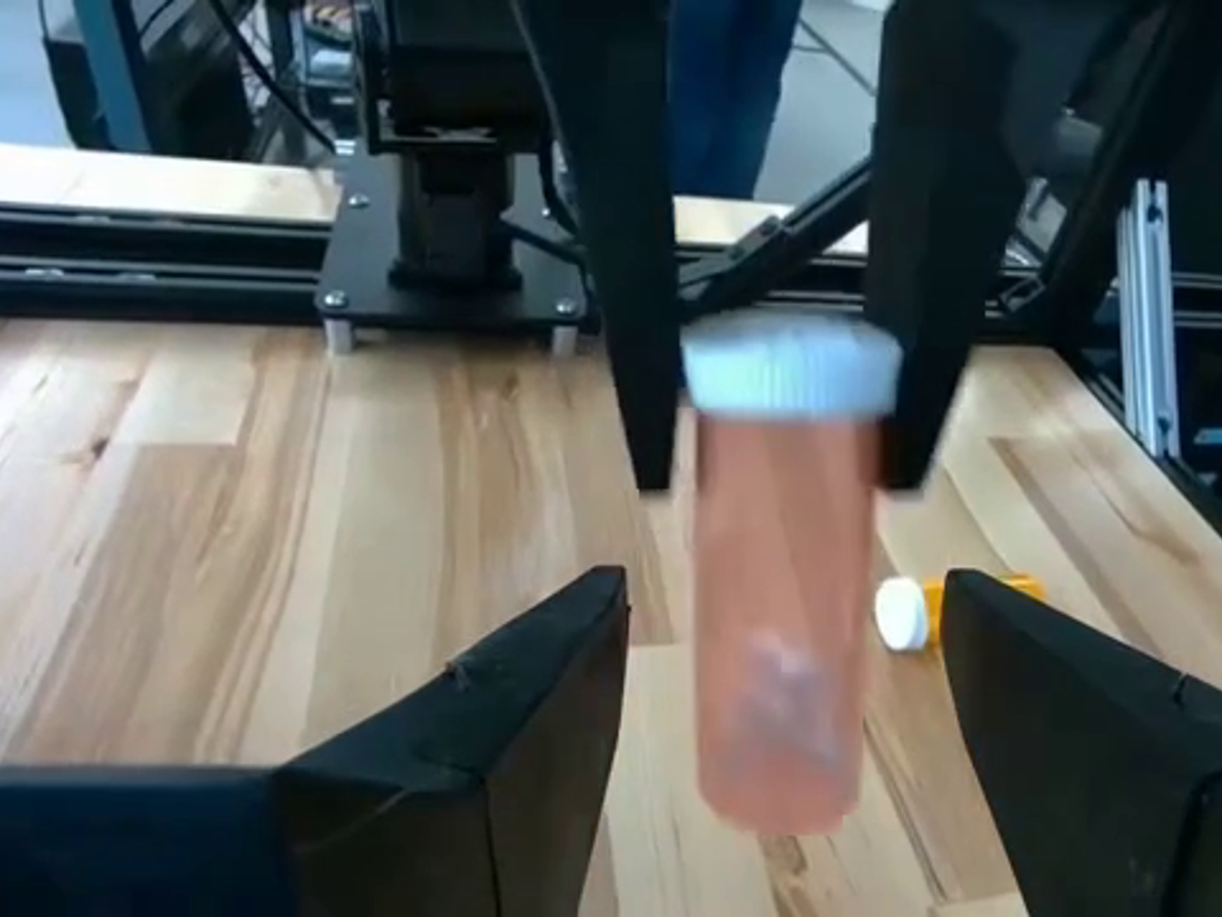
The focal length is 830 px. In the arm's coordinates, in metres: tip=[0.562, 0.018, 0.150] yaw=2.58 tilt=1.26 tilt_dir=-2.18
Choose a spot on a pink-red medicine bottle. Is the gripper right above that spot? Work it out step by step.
Pink-red medicine bottle: at (780, 635)
Spot straight below the gripper: (802, 609)
Offset right in the picture ≈ -0.004 m
Offset up in the picture ≈ -0.005 m
Picture right, in the arm's axes = (cos(yaw), sin(yaw)) = (cos(2.58), sin(2.58)) = (-0.846, 0.533)
Picture up, in the arm's axes = (-sin(yaw), cos(yaw)) = (-0.533, -0.846)
Move = offset right × picture right + offset up × picture up = -0.004 × (-0.846, 0.533) + (-0.005) × (-0.533, -0.846) = (0.006, 0.002) m
Goal = tip + move = (0.562, 0.018) + (0.006, 0.002) = (0.568, 0.020) m
Length of the move = √(0.006² + 0.002²) = 0.006 m
Lined up (within 0.02 m)? 0.006 < 0.02, so yes
